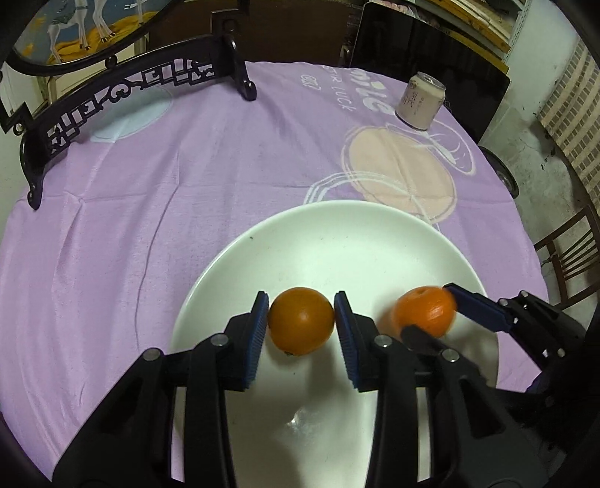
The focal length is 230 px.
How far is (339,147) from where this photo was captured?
25.4 centimetres

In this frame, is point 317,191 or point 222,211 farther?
point 317,191

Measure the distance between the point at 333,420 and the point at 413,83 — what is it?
421 mm

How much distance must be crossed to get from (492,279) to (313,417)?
239 millimetres

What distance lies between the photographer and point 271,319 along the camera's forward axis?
113mm

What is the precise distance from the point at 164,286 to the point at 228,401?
9.5 cm

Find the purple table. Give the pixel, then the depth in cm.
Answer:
[150, 180], 19.6 cm

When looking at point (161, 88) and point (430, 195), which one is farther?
point (161, 88)

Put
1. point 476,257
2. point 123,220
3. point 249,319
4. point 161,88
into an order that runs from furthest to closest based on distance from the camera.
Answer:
point 161,88, point 476,257, point 123,220, point 249,319

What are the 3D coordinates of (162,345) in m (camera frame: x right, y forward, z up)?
(-0.099, 0.131, -0.077)

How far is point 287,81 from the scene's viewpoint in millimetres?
324

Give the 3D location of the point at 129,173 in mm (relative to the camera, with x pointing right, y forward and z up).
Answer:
(-191, 198, 72)

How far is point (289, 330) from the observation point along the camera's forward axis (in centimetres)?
10.6

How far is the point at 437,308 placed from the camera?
0.383ft

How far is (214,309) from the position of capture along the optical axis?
12.9 cm

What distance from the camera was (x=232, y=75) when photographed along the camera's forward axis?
0.283 metres

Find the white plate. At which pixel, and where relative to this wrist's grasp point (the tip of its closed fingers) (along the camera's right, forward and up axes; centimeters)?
(240, 259), offset (-3.8, 1.2, 2.1)

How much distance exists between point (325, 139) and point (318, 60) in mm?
812

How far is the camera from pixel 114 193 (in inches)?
7.25
